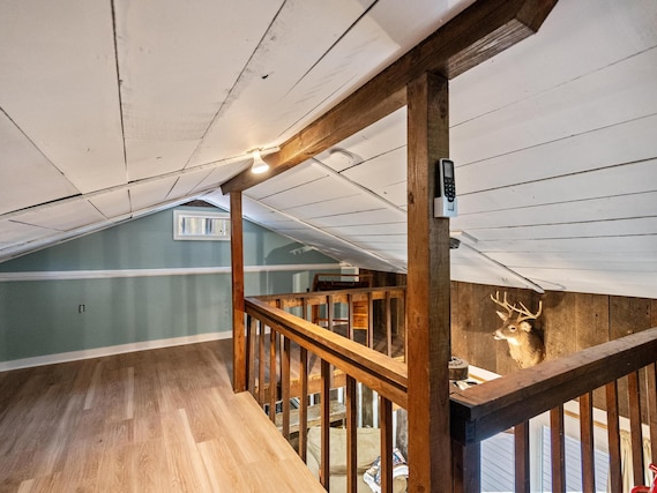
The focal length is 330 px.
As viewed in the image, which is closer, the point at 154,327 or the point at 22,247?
the point at 22,247

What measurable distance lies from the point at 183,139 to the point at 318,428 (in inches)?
163

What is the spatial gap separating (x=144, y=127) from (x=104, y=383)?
3.11 metres

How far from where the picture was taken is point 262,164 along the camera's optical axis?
1.65m

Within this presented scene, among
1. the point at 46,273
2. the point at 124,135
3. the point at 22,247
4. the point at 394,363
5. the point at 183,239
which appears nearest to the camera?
the point at 124,135

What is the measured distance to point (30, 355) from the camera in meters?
3.41

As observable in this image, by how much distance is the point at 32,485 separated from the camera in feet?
5.47

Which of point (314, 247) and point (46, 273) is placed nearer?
point (46, 273)

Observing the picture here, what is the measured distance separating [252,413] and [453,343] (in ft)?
7.78

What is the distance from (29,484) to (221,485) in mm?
1002

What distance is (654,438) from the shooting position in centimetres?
151

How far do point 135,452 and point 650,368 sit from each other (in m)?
2.80

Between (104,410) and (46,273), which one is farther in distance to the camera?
(46,273)

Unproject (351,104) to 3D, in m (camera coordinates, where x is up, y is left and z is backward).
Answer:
(0.50, -0.08, -1.15)

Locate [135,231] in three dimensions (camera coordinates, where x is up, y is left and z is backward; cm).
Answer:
(19, 237, -400)

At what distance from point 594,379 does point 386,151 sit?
46.5 inches

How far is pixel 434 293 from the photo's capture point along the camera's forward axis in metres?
0.87

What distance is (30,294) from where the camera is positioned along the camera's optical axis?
3.43 m

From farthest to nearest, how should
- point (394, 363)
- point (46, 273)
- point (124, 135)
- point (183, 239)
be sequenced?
point (183, 239) → point (46, 273) → point (394, 363) → point (124, 135)

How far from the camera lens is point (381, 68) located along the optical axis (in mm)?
979

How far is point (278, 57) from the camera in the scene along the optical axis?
2.21 feet

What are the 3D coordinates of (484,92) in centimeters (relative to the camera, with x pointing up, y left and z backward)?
(48, -49, -104)

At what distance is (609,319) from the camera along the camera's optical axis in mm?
2493
